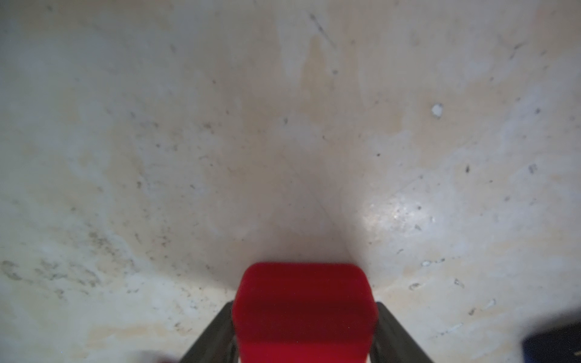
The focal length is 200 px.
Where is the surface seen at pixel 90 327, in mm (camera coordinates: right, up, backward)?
(-119, -72, -116)

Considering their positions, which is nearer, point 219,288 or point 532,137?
point 532,137

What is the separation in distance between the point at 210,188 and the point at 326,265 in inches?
2.32

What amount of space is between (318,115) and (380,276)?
7.6 cm

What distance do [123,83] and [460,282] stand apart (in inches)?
6.19

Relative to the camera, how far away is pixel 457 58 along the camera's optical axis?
0.200 ft

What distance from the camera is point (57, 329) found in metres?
0.118

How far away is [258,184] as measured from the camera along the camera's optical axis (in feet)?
0.258

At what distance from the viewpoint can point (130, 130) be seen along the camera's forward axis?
71 millimetres

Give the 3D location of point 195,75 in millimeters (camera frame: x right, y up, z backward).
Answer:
(-32, 34, -64)

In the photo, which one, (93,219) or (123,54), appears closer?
(123,54)

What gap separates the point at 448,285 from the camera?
0.327 feet

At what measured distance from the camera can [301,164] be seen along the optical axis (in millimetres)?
75

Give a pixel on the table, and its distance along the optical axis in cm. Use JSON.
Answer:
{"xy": [188, 157], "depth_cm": 7.5}

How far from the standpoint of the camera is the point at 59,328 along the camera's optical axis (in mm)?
117

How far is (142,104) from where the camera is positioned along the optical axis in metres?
0.067

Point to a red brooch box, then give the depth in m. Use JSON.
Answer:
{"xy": [304, 309], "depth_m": 0.075}

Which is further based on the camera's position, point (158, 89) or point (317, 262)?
point (317, 262)

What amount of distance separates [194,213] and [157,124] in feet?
0.111
